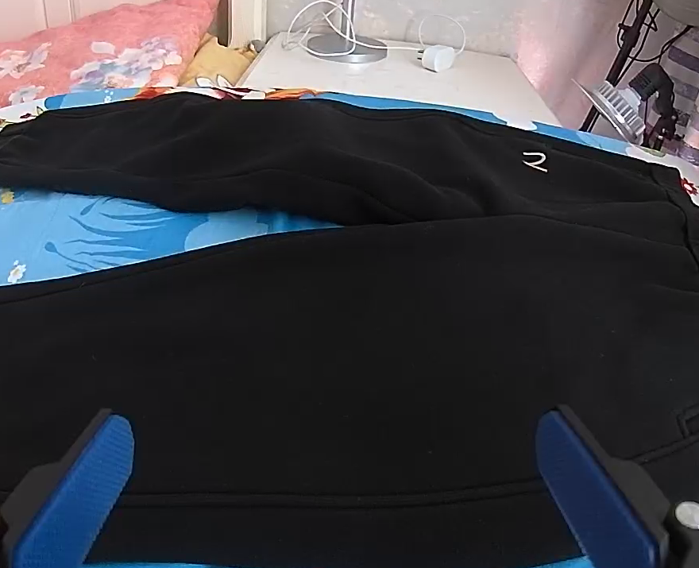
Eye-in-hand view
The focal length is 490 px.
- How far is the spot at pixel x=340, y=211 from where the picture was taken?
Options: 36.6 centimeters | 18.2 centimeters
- 36.6 centimeters
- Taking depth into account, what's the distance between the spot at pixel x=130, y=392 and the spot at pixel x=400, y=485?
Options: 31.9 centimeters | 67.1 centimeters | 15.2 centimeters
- 15.2 centimeters
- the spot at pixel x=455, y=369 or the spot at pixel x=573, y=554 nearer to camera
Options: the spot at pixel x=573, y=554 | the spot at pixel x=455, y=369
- the spot at pixel x=573, y=554
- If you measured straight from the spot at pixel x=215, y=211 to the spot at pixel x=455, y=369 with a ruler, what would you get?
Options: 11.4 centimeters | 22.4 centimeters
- 22.4 centimeters
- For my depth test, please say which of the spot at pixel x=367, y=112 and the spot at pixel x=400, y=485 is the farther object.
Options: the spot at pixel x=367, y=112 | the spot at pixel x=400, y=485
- the spot at pixel x=367, y=112
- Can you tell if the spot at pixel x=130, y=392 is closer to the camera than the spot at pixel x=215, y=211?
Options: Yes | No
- Yes
